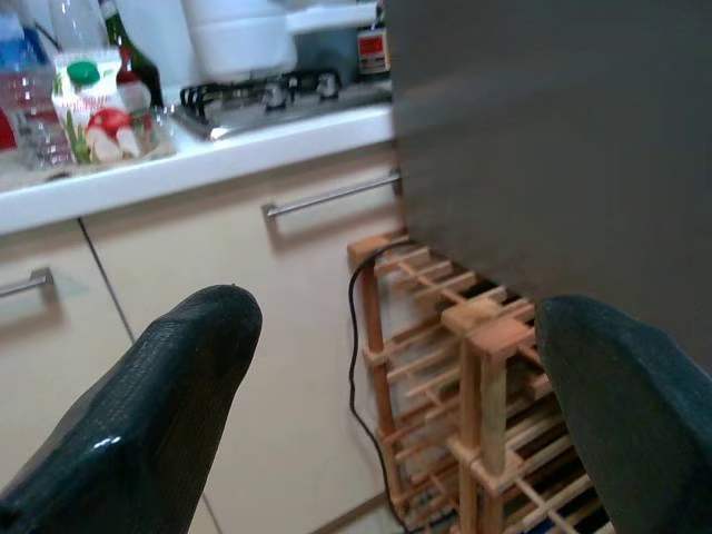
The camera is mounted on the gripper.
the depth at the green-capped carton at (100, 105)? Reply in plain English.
The camera is separated from the green-capped carton at (100, 105) by 465 millimetres.
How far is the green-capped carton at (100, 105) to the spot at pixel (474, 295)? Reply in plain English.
The Euclidean distance from the green-capped carton at (100, 105) to the spot at pixel (474, 295) measures 444 millimetres.
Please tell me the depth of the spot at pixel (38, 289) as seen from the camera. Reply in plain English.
The spot at pixel (38, 289) lies at roughly 471 millimetres from the camera.
